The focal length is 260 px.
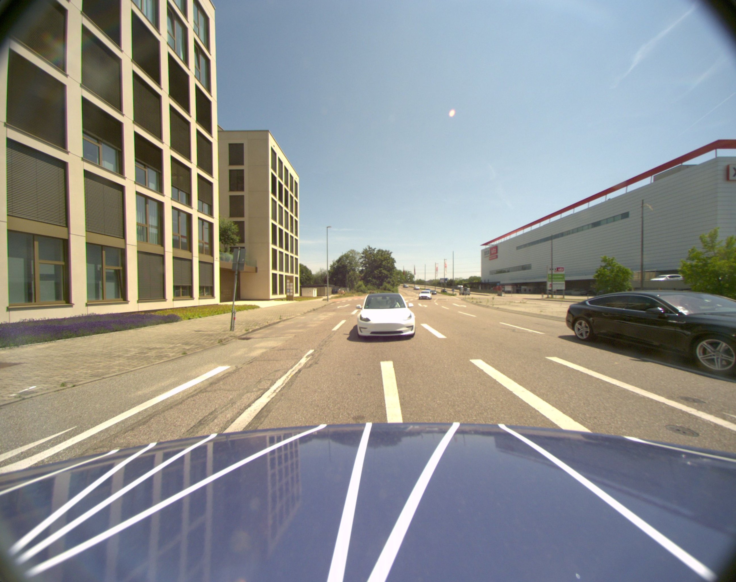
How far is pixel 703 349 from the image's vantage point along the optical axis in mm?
4411

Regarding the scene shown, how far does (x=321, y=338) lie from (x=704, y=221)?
3280 inches

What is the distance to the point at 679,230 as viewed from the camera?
56629mm

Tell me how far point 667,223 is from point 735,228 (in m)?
9.91

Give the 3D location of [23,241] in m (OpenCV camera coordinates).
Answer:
(-14.37, -2.19, 10.74)

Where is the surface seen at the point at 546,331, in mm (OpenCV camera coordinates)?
(6662, 1401, 9734)

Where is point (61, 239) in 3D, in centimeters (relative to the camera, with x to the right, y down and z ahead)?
(-1387, -246, 1164)

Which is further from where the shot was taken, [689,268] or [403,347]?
[689,268]

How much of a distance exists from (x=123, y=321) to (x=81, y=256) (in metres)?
3.85

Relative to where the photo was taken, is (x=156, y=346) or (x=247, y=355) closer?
(x=247, y=355)

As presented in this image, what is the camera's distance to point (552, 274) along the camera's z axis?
151 ft

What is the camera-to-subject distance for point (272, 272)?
117 ft

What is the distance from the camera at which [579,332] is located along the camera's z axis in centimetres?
718

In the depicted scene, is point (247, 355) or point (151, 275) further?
point (151, 275)

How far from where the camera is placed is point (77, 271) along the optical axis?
1222cm

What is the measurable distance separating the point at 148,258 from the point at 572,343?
72.0ft

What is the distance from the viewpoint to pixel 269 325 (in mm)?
12913

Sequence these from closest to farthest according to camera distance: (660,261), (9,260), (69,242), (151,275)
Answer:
(9,260) → (69,242) → (151,275) → (660,261)

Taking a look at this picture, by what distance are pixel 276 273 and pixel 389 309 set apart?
3100 cm

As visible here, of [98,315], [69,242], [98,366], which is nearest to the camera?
[98,366]

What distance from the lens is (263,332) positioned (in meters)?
11.6

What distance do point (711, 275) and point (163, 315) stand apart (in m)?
46.0

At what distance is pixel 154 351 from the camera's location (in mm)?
7926
